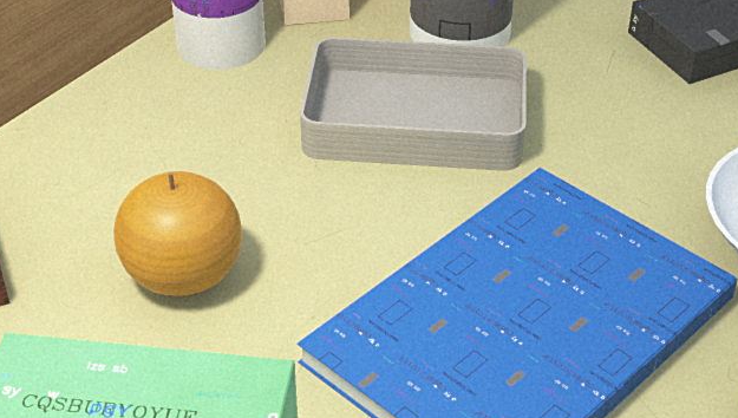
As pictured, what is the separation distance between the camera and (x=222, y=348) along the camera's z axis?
2.172ft

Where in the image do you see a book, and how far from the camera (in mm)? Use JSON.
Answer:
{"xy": [516, 333], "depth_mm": 650}

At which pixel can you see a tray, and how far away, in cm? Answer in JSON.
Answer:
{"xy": [415, 100], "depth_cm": 82.1}

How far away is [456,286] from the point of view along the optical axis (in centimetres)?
67.6

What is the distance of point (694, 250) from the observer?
719 millimetres

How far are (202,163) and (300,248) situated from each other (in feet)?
0.323

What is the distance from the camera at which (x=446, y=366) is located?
63.3 cm

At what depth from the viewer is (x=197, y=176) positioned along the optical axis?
26.67 inches

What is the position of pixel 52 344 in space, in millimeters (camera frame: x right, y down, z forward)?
(-136, 58, 550)

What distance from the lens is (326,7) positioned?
0.887 m

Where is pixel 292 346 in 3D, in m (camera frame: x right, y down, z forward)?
(-0.040, 0.071, 0.663)

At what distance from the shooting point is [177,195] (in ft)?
2.162

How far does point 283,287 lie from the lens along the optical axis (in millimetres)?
696

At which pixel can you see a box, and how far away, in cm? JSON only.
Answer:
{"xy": [710, 28], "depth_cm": 84.2}
